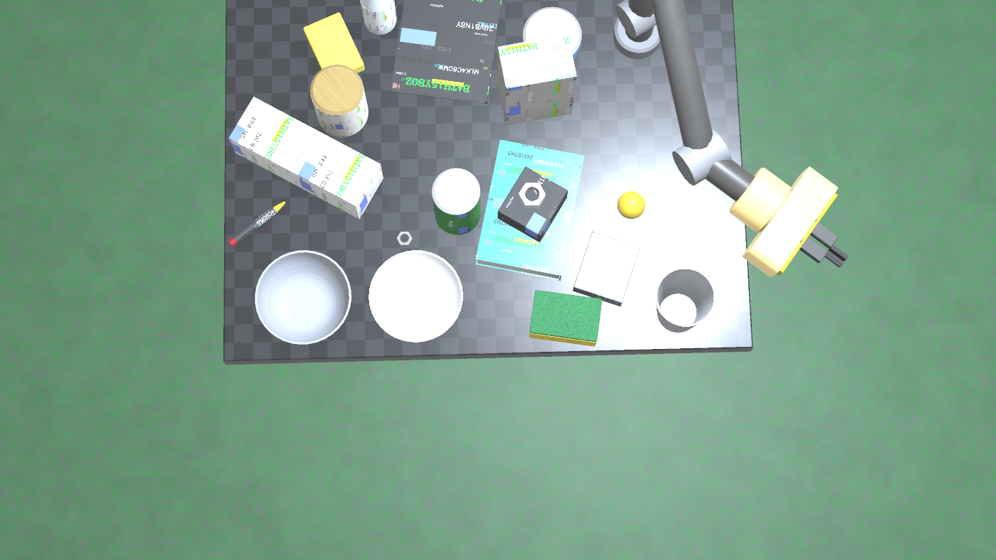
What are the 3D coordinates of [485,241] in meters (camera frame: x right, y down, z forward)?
(-0.017, -0.054, 2.546)

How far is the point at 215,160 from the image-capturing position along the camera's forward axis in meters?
3.33

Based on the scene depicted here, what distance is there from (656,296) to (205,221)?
114.0 cm

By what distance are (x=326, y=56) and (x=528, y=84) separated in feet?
1.08

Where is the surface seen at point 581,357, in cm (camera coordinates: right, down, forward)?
(15.0, 14.0, 325.2)

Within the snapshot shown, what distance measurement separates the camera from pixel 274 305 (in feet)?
8.36

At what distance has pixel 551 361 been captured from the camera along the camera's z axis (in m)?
3.25

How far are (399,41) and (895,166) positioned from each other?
3.691 feet

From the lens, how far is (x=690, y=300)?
2.56 m

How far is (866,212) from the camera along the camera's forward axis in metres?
3.31

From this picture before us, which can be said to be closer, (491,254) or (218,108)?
(491,254)

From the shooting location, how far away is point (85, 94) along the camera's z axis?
11.015 feet

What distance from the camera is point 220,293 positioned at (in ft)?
10.75

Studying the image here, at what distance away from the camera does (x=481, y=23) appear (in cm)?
264.2

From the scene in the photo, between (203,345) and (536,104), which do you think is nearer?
(536,104)

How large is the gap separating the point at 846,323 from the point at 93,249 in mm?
1368
